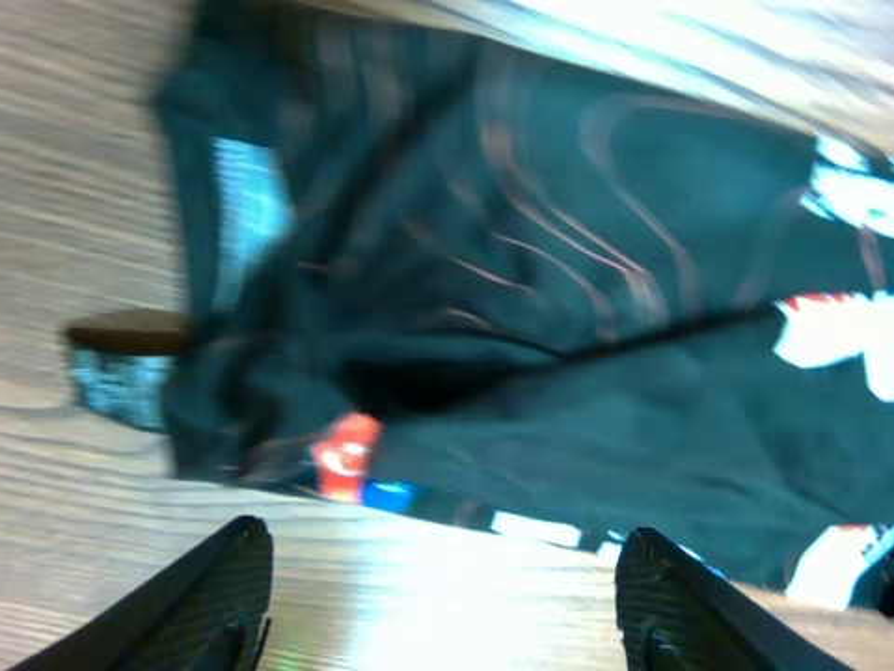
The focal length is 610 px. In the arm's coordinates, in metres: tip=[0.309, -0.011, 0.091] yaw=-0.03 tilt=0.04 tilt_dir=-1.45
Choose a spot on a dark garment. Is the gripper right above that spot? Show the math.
Dark garment: at (531, 269)
Going straight down, the gripper lands at: (444, 316)
Offset right in the image ≈ 0.024 m
Offset up in the image ≈ 0.012 m
Image right, in the arm's axes = (cos(yaw), sin(yaw)) = (cos(-0.03), sin(-0.03)) = (1.000, -0.030)
Image up, in the arm's axes = (-sin(yaw), cos(yaw)) = (0.030, 1.000)
Move = offset right * image right + offset up * image up = 0.024 * (1.000, -0.030) + 0.012 * (0.030, 1.000) = (0.024, 0.011) m
New position = tip + move = (0.309, -0.011) + (0.024, 0.011) = (0.333, 0.000) m
Length of the move = sqrt(0.024^2 + 0.011^2) = 0.026 m
Lined up (within 0.02 m)? 0.026 >= 0.02, so no
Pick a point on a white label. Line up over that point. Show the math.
White label: at (511, 524)
Going straight down, the gripper lands at: (444, 316)
Offset right in the image ≈ 0.025 m
Offset up in the image ≈ -0.091 m
Image right, in the arm's axes = (cos(yaw), sin(yaw)) = (cos(-0.03), sin(-0.03)) = (1.000, -0.030)
Image up, in the arm's axes = (-sin(yaw), cos(yaw)) = (0.030, 1.000)
Move = offset right * image right + offset up * image up = 0.025 * (1.000, -0.030) + (-0.091) * (0.030, 1.000) = (0.022, -0.092) m
New position = tip + move = (0.309, -0.011) + (0.022, -0.092) = (0.331, -0.103) m
Length of the move = sqrt(0.022^2 + (-0.092)^2) = 0.095 m
Already lined up (within 0.02 m)? 0.095 >= 0.02, so no
